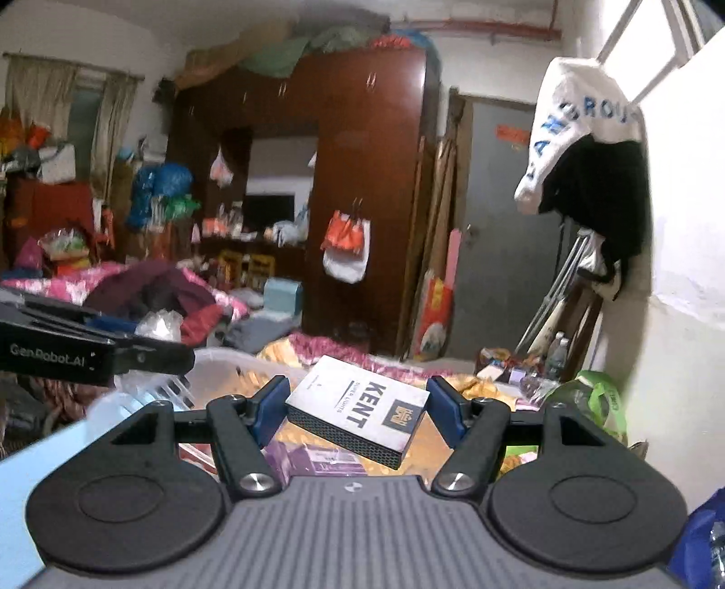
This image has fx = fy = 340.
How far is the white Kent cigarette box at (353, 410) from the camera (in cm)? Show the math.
True size: about 3.2 cm
Endpoints: (339, 447), (370, 371)
Apparent size = sqrt((370 - 339)^2 + (447 - 371)^2) = 82 px
Depth = focal length * true size / apparent size = 340 * 3.2 / 82 = 13.3 cm
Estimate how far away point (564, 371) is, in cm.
117.3
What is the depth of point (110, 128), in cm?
248.0
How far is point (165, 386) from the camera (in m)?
0.28
